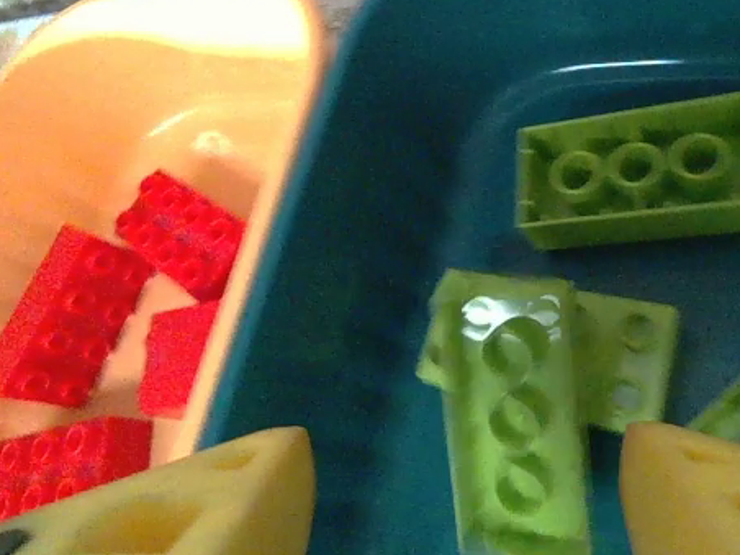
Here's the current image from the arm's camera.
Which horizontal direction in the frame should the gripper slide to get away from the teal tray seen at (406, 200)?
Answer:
Right.
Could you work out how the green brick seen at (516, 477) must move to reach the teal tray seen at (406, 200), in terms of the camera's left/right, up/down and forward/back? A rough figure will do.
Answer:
Left by 3 centimetres, then up by 6 centimetres, then forward by 5 centimetres.
